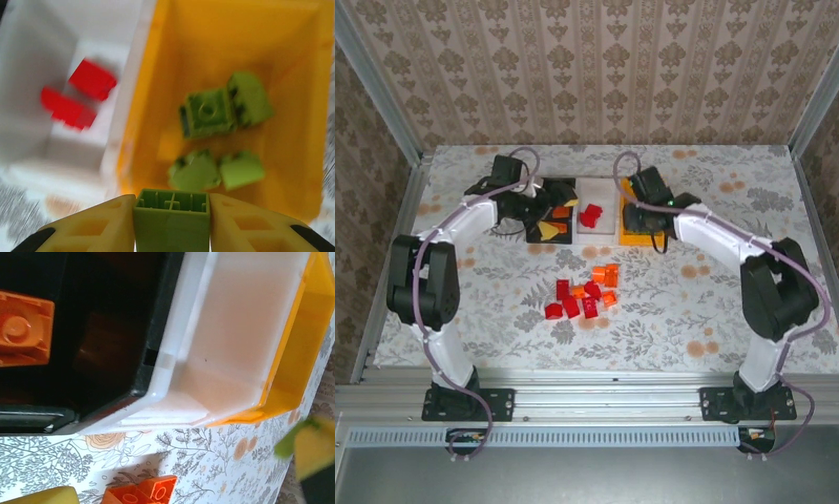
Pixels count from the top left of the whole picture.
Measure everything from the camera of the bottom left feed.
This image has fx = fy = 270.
Q: how far are the fingertips from the orange brick located at <15, 330> in metres? Number only.
0.110
Within 0.03 m, is the end effector aimed at the black bin located at <115, 316>? Reply YES or NO.
NO
